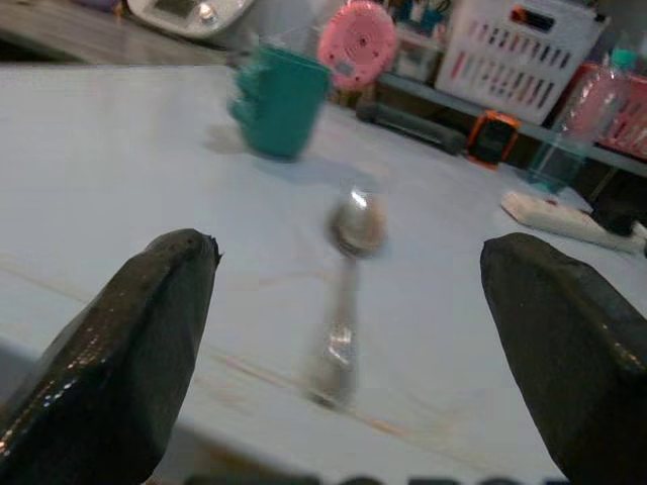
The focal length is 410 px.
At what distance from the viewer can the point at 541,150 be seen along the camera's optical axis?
717 millimetres

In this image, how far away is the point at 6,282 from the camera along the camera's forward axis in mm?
170

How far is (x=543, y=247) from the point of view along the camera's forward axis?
0.086m

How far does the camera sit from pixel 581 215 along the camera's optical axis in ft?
1.652

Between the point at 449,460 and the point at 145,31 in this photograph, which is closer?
the point at 449,460

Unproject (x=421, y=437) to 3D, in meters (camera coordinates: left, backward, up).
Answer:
(-0.041, -0.171, -0.084)

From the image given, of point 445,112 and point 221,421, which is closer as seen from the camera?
point 221,421

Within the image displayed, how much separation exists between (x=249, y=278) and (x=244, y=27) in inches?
33.23

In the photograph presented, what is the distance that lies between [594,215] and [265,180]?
413 millimetres

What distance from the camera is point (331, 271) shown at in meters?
0.262

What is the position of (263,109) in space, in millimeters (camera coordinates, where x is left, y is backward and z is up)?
(56, -374, 116)

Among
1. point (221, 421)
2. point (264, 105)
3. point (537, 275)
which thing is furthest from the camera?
point (264, 105)

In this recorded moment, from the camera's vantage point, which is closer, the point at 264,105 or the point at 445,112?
the point at 264,105

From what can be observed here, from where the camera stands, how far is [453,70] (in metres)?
0.764

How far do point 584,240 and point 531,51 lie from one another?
39.5 centimetres

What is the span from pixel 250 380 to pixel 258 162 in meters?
0.268

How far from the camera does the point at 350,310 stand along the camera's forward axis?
23.2cm

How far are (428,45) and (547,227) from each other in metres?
0.464

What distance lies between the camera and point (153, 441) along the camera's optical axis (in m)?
0.067

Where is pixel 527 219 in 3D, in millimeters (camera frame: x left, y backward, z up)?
(-237, -478, 20)

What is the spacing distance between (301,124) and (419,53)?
1.682 feet

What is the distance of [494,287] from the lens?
0.317 ft

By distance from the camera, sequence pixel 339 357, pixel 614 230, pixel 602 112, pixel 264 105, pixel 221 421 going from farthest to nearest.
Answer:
pixel 602 112 > pixel 614 230 > pixel 264 105 > pixel 339 357 > pixel 221 421
